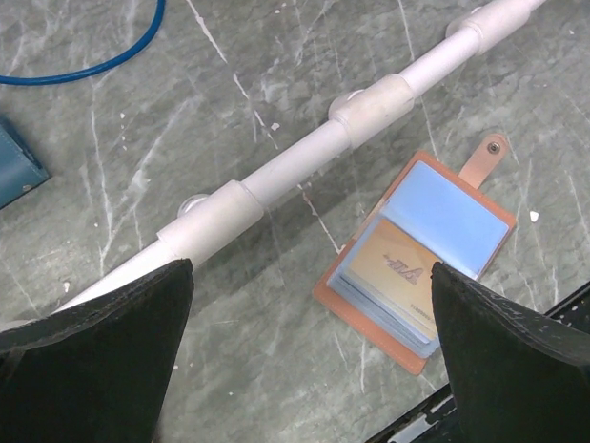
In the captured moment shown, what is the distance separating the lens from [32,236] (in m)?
0.328

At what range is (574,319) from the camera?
32.9 cm

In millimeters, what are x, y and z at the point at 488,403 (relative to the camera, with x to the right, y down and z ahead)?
(46, 43, 93)

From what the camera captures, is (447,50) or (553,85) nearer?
(447,50)

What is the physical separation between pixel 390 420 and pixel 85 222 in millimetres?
279

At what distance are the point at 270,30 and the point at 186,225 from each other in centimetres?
22.1

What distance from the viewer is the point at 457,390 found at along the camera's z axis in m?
0.116

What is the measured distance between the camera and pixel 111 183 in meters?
0.342

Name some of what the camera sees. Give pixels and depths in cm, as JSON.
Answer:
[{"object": "yellowish-tan credit card", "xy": [395, 270], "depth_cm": 31.4}, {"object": "table", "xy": [311, 266], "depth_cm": 33.1}]

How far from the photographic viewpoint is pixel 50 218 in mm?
332

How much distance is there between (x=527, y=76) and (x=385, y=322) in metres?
0.288

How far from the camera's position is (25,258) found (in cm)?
32.3

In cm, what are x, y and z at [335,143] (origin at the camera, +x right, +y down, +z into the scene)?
(3.1, -5.7, 30.0)

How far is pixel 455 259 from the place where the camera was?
1.070ft

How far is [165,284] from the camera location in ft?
0.417

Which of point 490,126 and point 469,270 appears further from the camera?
point 490,126

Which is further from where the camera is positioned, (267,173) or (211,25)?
(211,25)

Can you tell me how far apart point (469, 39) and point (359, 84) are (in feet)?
0.329
